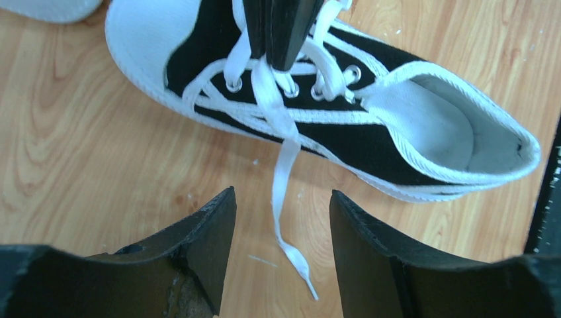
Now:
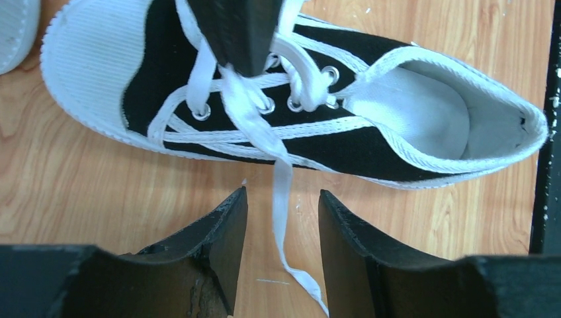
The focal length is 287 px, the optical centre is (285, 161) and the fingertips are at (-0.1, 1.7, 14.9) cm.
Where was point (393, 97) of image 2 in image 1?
[406, 109]
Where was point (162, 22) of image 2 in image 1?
[216, 3]
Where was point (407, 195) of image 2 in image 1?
[404, 207]
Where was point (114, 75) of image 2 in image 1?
[166, 38]
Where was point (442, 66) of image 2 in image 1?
[455, 86]
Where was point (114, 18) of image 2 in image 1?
out of view
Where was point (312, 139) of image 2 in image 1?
[326, 126]
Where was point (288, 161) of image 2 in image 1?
[299, 142]
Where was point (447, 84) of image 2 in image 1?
[458, 107]
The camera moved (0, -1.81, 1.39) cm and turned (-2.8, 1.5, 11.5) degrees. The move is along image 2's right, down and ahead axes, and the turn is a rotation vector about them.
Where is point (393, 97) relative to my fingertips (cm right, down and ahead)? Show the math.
Same point in image 1: (406, 109)
Lens distortion: small
Without the rotation = (406, 109) rotated by (2.8, -1.5, -11.5) degrees = (385, 73)
Parallax in y = 73 - 97 = -24 px
Pixels from centre = 73 - 161 = -88 px
Depth = (focal length * move down - pixels from centre * move ahead) / parallax = (287 * (-1.81) - (-88) * 1.39) / (-24) = (-519.47 - (-122.32)) / (-24) = -397.15 / (-24) = 16.5 cm
Right of the camera = (x - centre x) * depth / focal length = (393 - 285) * 16.5 / 287 = 6.2 cm
Down from the camera = (y - centre y) * depth / focal length = (97 - 161) * 16.5 / 287 = -3.7 cm
Offset = (right, down, depth) - fingertips = (6.2, -3.7, 16.5) - (-0.1, 1.7, 14.9) = (6.3, -5.4, 1.6) cm
Is that point where the fingertips would close? no
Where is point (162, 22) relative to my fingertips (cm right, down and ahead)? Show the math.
Same point in image 1: (216, 3)
Lens distortion: small
Without the rotation = (216, 3) rotated by (2.8, -1.5, -11.5) degrees = (173, 1)
Parallax in y = 1 - 22 = -21 px
Pixels from centre = 1 - 161 = -160 px
Depth = (focal length * move down - pixels from centre * move ahead) / parallax = (287 * (-1.81) - (-160) * 1.39) / (-21) = (-519.47 - (-222.4)) / (-21) = -297.07 / (-21) = 14.1 cm
Right of the camera = (x - centre x) * depth / focal length = (162 - 285) * 14.1 / 287 = -6.0 cm
Down from the camera = (y - centre y) * depth / focal length = (22 - 161) * 14.1 / 287 = -6.8 cm
Offset = (right, down, depth) - fingertips = (-6.0, -6.8, 14.1) - (-0.1, 1.7, 14.9) = (-5.9, -8.5, -0.8) cm
Is that point where the fingertips would close? no
